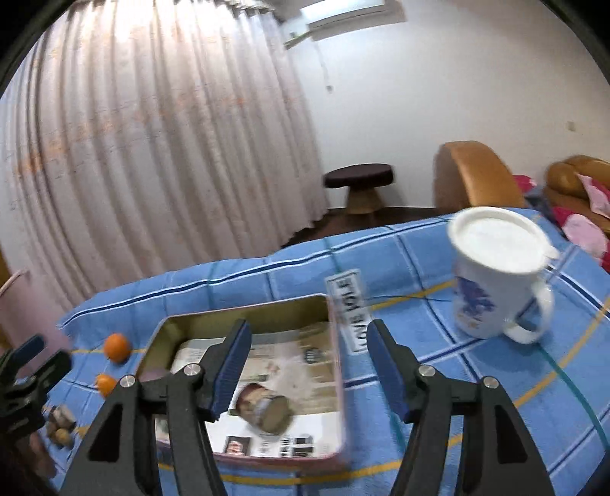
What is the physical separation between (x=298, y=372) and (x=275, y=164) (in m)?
1.839

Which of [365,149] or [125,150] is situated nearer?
[125,150]

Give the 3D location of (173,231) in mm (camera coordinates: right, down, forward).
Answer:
(-705, -165, 1083)

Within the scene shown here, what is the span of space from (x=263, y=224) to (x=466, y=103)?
6.961 ft

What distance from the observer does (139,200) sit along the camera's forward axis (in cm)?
93.1

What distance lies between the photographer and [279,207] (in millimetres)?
1863

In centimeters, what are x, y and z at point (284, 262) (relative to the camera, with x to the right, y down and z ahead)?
(-2.6, 0.0, 26.6)

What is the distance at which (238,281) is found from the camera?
262 millimetres

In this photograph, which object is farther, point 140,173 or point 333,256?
point 140,173

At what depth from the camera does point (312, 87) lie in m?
1.876

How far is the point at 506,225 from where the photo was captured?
0.154 m

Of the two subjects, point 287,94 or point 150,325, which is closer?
point 150,325

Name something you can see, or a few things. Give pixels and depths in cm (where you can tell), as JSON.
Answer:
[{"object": "tray", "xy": [246, 314]}, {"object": "white mug", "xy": [492, 275], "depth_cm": 12.6}]

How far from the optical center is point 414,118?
1.686 metres

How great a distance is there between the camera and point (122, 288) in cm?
31.3

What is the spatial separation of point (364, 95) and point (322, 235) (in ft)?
4.704

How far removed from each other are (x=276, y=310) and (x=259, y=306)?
0.017 metres

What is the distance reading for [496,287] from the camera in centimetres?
12.8
